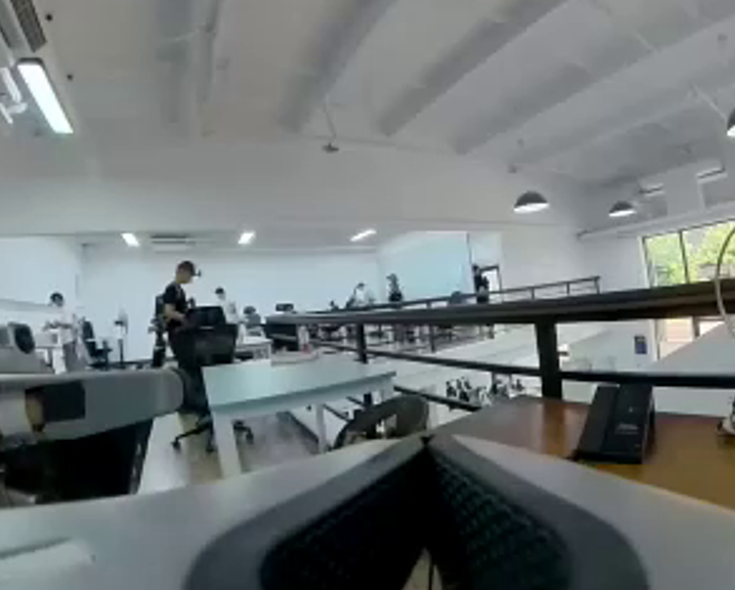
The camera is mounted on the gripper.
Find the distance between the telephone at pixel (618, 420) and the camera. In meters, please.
0.638 meters

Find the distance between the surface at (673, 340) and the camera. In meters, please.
6.176 meters

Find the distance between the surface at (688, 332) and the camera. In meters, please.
6.029 meters

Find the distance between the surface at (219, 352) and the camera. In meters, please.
3.412 meters

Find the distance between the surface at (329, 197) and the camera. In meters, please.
5.454 meters

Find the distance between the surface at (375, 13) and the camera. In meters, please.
3.042 meters

